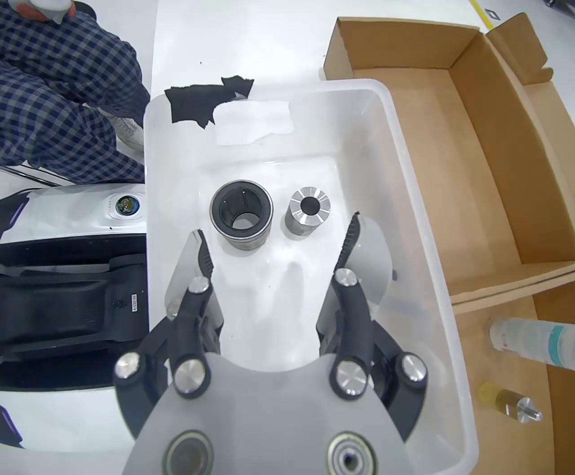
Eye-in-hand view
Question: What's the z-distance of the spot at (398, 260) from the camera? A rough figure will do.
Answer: 17 cm

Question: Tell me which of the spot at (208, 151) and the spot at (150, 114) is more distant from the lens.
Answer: The spot at (208, 151)

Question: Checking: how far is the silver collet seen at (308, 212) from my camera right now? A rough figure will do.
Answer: 20 cm

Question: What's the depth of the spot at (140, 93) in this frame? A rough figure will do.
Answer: 52 cm

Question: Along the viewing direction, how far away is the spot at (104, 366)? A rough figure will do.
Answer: 46 cm

